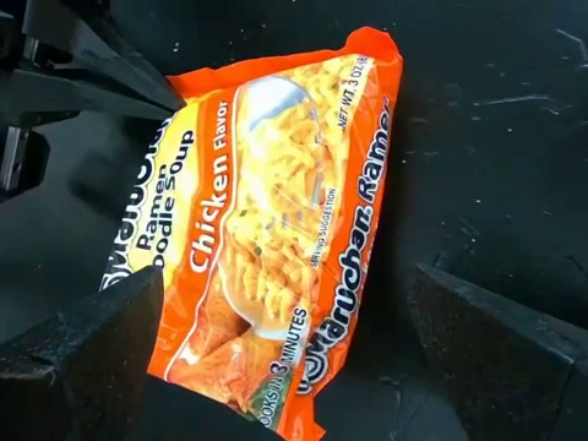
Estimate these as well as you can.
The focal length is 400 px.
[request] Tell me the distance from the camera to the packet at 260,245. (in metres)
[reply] 0.132
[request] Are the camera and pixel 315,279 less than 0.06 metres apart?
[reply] no
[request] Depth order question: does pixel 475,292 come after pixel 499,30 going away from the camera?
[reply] no
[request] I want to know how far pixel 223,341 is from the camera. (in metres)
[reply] 0.136
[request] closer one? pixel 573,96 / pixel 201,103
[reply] pixel 573,96
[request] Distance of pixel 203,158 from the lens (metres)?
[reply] 0.152
